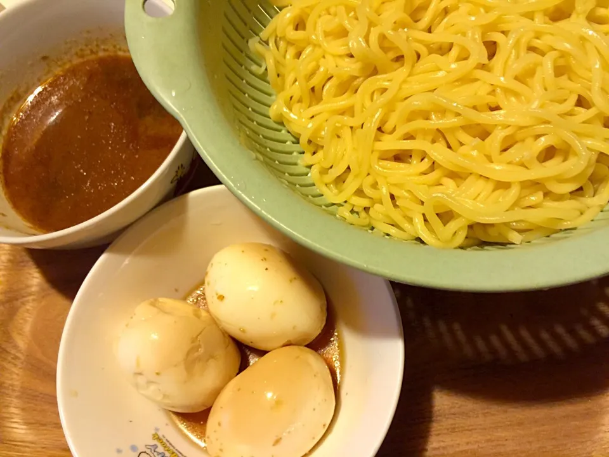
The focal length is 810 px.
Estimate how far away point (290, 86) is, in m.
0.34
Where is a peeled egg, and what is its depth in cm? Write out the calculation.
Pixel: (176, 355)
Endpoints: (127, 322), (223, 386)
Apparent size = √((223 - 127)² + (386 - 322)²) = 115 px
True size ≈ 4.9 cm
Depth = focal length × true size / apparent size = 810 × 4.9 / 115 = 34.5 cm
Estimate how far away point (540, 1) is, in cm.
31.8
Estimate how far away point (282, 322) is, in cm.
34.3
